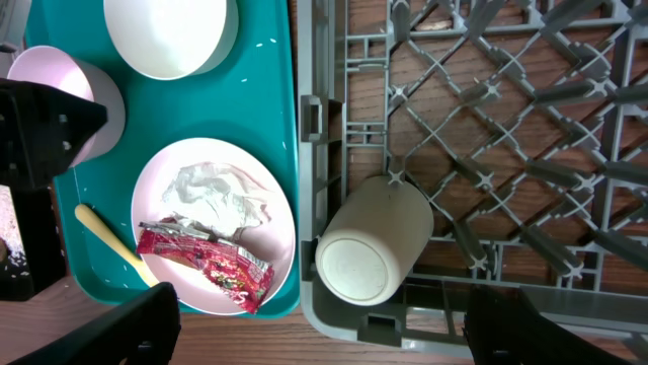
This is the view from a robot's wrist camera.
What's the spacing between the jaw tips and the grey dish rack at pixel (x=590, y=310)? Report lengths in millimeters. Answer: 247
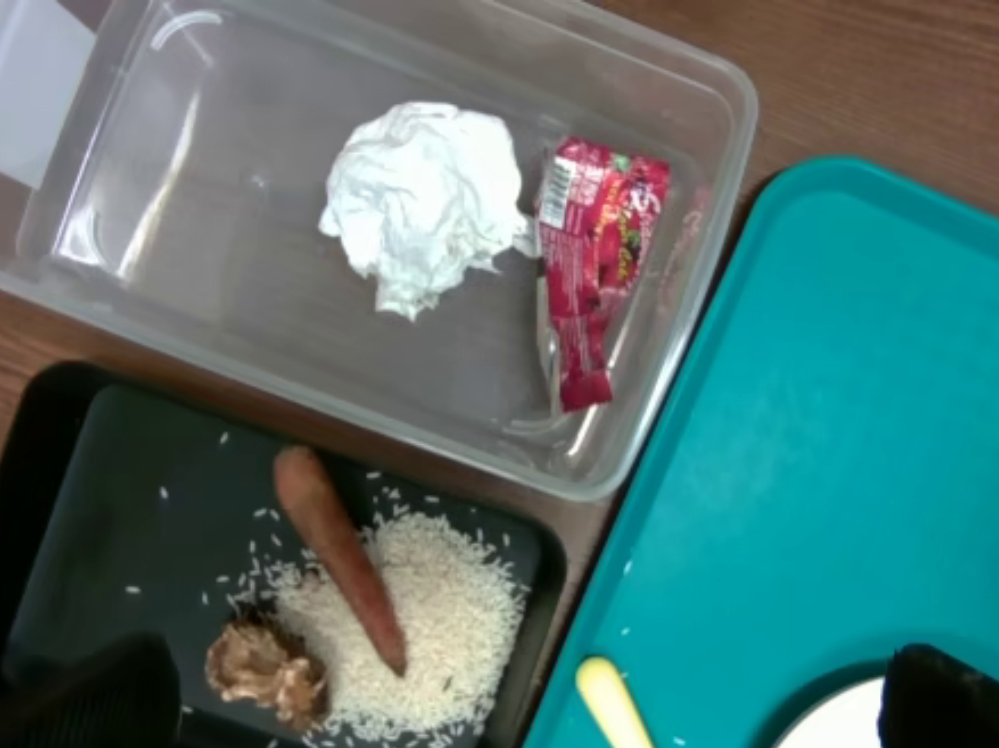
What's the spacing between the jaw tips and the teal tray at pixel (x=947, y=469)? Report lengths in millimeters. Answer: 375
